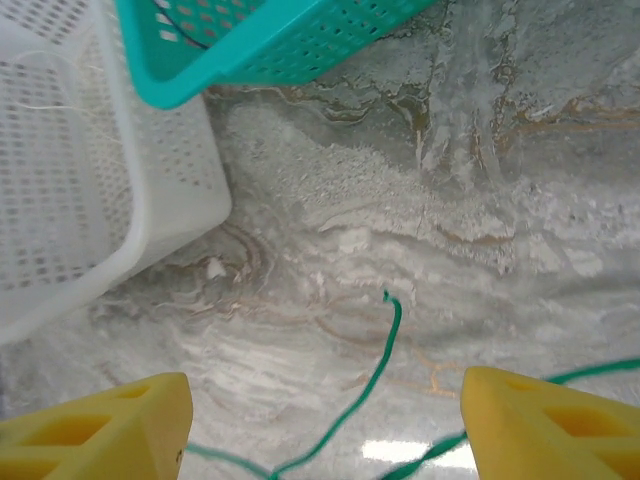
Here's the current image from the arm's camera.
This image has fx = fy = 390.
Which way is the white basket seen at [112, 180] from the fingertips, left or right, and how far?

The side-to-side move that centers the gripper on the white basket seen at [112, 180] is 0.214 metres to the left.

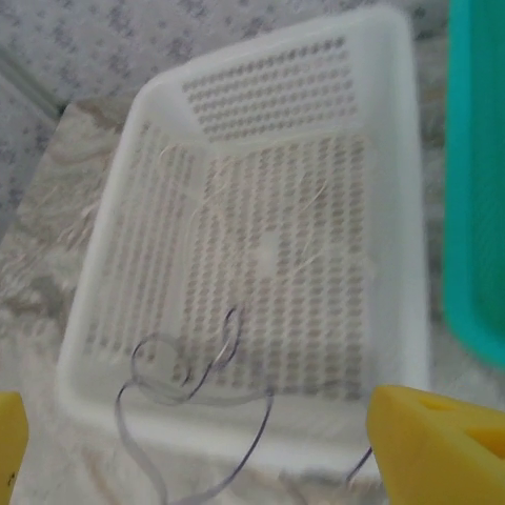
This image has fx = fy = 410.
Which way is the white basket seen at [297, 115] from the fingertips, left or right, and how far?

The side-to-side move that centers the gripper on the white basket seen at [297, 115] is 0.108 metres to the right.

